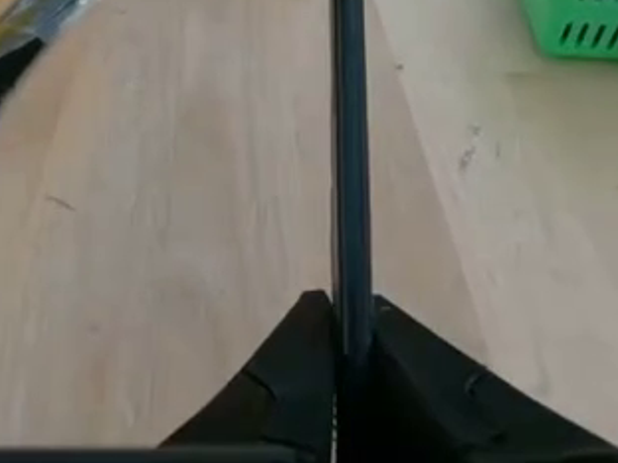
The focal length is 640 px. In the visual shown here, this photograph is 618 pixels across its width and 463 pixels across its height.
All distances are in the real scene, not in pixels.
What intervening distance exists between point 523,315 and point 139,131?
0.150 meters

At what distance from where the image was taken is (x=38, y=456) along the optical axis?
35 mm

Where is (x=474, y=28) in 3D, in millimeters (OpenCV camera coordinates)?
(78, -96, 305)

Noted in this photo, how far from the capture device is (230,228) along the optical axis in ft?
0.687

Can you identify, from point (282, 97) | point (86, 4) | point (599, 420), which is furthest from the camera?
point (86, 4)

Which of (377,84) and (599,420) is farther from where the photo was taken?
(377,84)

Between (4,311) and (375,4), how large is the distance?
0.225 m

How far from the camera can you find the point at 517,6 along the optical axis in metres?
0.322

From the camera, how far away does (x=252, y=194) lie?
221 millimetres

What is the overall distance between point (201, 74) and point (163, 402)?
15.1 centimetres

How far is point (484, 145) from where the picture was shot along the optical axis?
24.6 cm

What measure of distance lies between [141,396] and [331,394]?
109mm

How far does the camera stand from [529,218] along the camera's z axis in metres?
0.220

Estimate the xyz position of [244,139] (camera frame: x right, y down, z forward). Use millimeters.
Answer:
(-25, -35, 240)

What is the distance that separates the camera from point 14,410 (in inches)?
6.39

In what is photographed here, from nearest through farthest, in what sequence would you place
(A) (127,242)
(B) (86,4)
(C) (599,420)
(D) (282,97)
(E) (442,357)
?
(E) (442,357)
(C) (599,420)
(A) (127,242)
(D) (282,97)
(B) (86,4)

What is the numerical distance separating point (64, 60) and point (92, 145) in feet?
0.202

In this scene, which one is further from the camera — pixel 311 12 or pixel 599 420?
pixel 311 12

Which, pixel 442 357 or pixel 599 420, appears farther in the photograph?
pixel 599 420

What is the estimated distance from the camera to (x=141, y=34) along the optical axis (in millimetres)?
288

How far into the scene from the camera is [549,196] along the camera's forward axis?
0.228 m

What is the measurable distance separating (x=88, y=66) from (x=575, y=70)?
0.696 ft

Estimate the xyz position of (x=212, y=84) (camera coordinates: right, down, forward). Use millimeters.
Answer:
(-40, -62, 265)
